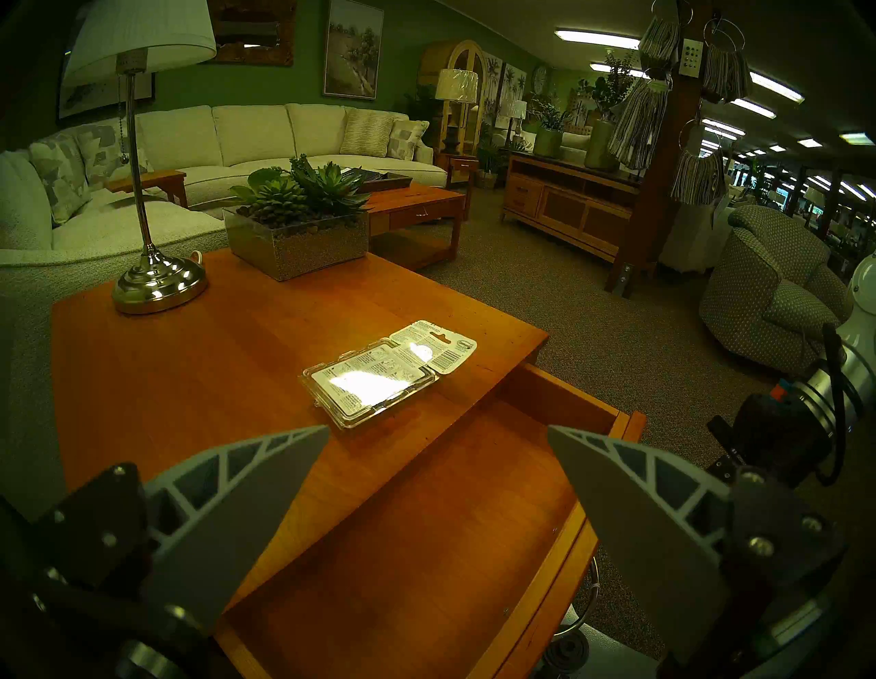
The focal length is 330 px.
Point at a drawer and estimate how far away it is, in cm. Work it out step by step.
Position in the image: (521, 192)
Opposite edges: (516, 211), (528, 179)
Span in the image = √((528 − 516)² + (211 − 179)²) = 34 px
Actual span ≈ 30.0 cm
Depth = focal length × actual span ÷ span in the image = 330 × 30.0 ÷ 34 = 291.2 cm
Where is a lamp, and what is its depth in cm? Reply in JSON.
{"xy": [457, 86], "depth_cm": 263.5}
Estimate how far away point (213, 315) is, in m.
0.438
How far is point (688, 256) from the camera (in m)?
2.321
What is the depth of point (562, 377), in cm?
139.9
